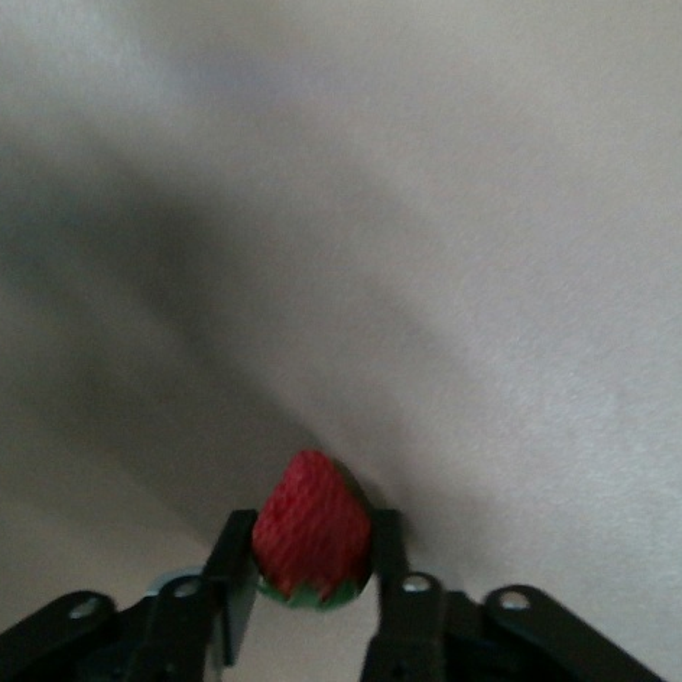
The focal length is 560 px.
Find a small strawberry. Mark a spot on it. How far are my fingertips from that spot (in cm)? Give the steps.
Where the fingertips would meet: pixel (315, 541), depth ≈ 16.4 cm
Small strawberry: pixel (311, 533), depth ≈ 13.2 cm
Forward = object depth - fingertip depth = 13.2 - 16.4 = -3.2 cm
Right of the fingertips ≈ 0.1 cm
Down from the fingertips ≈ -1.3 cm
Straight-line distance = √(forward² + right² + down²) = √((-3.2)² + 0.1² + (-1.3)²) = 3.5 cm
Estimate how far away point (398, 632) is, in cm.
9.7
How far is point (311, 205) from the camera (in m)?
0.16
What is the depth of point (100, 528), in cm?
16.7
